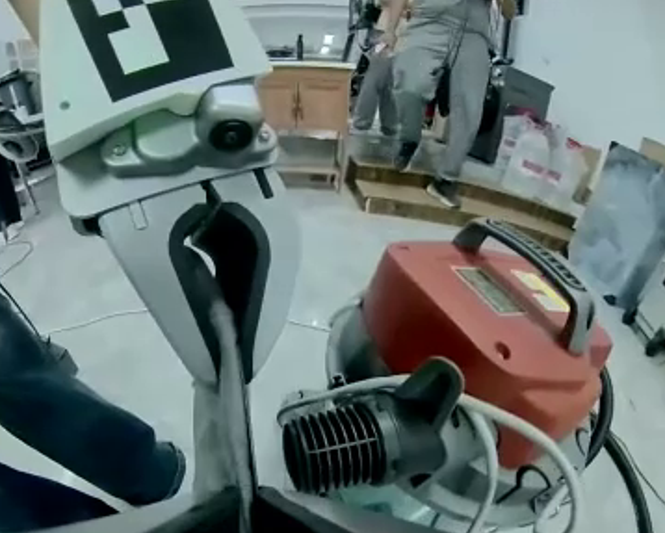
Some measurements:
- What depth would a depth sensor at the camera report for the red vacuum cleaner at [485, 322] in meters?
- The estimated depth of the red vacuum cleaner at [485, 322] from the camera is 0.182 meters.
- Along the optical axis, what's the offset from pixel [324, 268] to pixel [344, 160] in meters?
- Relative to the camera, pixel [344, 160] is deeper than pixel [324, 268] by 0.805 meters.
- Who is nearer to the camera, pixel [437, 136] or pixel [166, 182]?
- Comparing pixel [437, 136] and pixel [166, 182], the smaller distance from the camera belongs to pixel [166, 182].
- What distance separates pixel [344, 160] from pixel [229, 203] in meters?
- A string stretched from pixel [344, 160] to pixel [229, 203] would measure 1.904 meters.
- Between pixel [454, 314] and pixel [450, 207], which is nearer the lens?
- Of pixel [450, 207] and pixel [454, 314], the camera is closer to pixel [454, 314].
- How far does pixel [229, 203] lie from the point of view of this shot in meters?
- Along the camera's viewing axis, pixel [229, 203] is 0.135 meters out.
